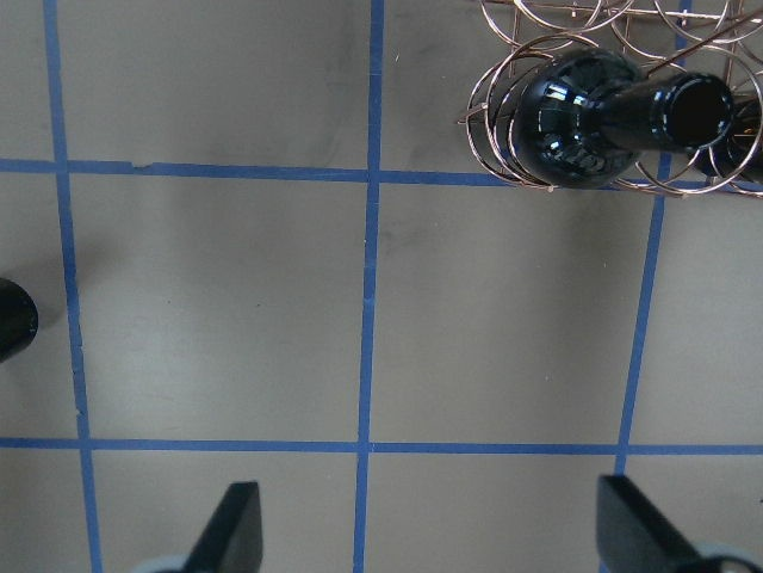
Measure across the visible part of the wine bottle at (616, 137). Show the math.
Real span ≈ 5.8 cm
Opposite edges: (606, 183), (634, 65)
Apparent span = √((634 − 606)² + (183 − 65)²) = 121 px
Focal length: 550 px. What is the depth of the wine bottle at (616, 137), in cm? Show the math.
Distance from the camera = focal length × real span / apparent span = 550 × 5.8 / 121 = 26.4 cm
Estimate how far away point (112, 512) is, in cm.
49.9
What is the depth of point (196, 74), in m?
0.42
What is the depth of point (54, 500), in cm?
49.4
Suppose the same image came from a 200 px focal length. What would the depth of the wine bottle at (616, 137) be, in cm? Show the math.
Distance from the camera = focal length × real span / apparent span = 200 × 5.8 / 121 = 9.6 cm
